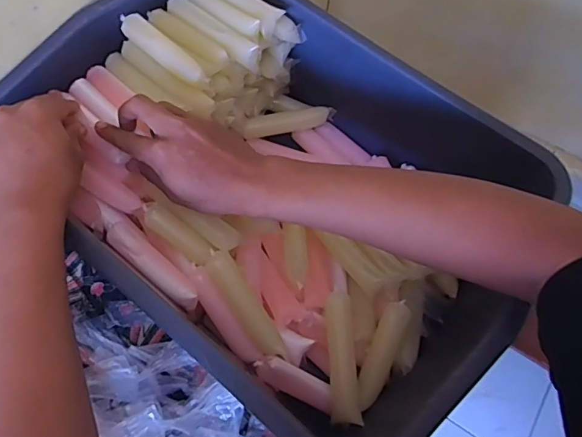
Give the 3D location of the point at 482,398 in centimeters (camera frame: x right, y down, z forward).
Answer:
(43.9, 41.4, 112.5)

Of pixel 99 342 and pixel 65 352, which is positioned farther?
pixel 99 342

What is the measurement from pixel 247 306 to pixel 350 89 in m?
0.275

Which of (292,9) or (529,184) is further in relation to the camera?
(292,9)

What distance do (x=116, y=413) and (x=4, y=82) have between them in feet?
1.096

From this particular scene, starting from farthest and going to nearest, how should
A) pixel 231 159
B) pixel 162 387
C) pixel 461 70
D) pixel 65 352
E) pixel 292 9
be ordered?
pixel 461 70 → pixel 292 9 → pixel 162 387 → pixel 231 159 → pixel 65 352

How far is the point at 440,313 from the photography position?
50.7 cm

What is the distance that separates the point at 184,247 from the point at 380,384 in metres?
0.229

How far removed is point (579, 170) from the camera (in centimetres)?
102.0

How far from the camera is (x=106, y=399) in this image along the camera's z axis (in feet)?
1.539

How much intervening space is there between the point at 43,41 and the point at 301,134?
0.977 feet

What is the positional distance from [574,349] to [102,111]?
0.461 metres

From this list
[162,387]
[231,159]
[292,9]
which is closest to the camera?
[231,159]

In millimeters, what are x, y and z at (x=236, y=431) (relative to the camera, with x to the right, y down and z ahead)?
(-52, 200, 458)

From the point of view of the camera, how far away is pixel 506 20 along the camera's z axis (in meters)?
0.924

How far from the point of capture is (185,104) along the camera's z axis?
0.497 meters

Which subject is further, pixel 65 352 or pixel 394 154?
pixel 394 154

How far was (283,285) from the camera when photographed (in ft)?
1.622

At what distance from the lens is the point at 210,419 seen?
46.1cm

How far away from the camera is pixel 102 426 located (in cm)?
45.4

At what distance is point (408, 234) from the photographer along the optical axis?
1.279 feet

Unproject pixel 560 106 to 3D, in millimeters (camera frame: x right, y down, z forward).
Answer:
(540, -224, 978)

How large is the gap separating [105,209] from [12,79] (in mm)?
151
